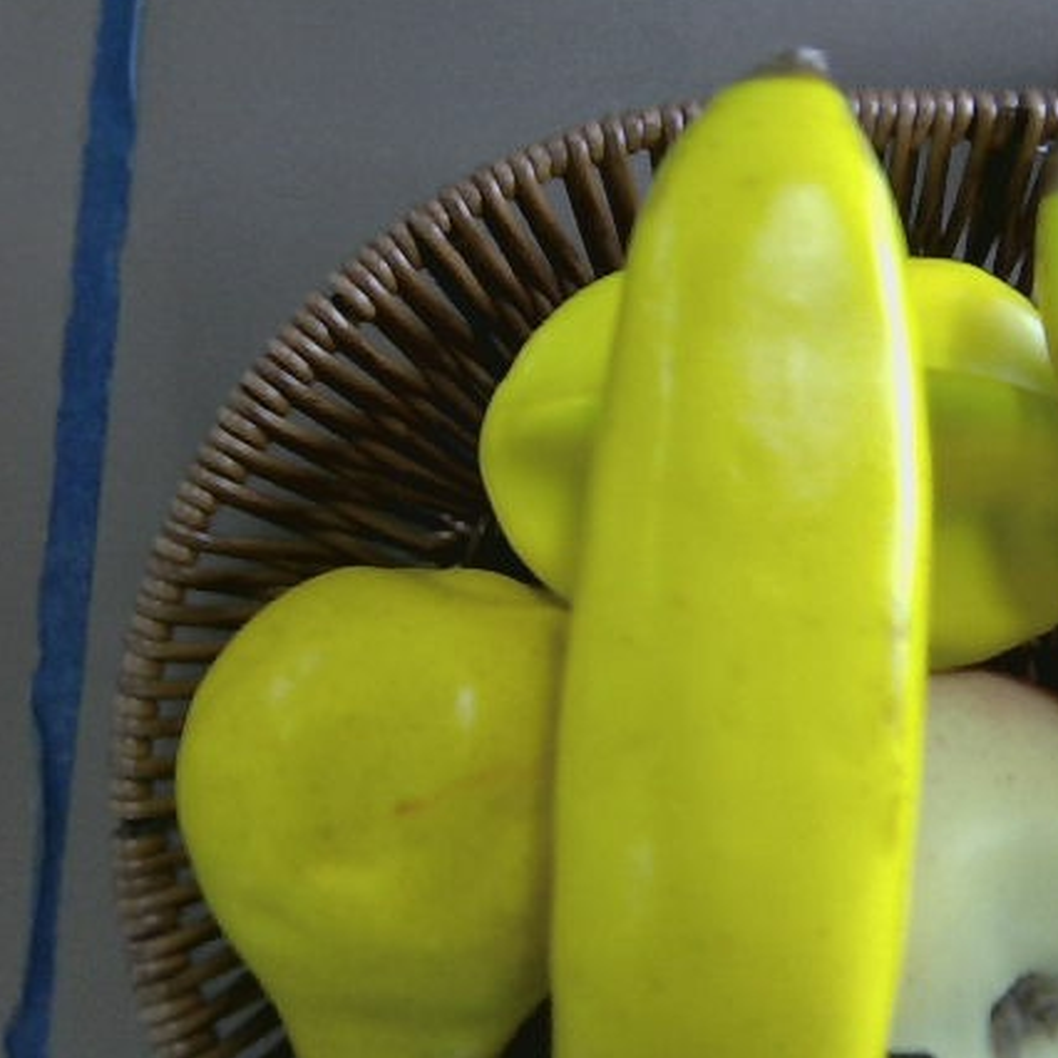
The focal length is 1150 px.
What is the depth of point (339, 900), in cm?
14.6
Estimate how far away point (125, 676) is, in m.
0.18
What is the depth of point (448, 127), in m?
0.23
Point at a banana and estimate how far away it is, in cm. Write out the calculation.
Position in the image: (748, 619)
Edges: (579, 576), (926, 593)
Span in the image = √((926 - 579)² + (593 - 576)²) = 347 px
Real span ≈ 3.8 cm
Depth = focal length × real span / span in the image = 1150 × 3.8 / 347 = 12.6 cm
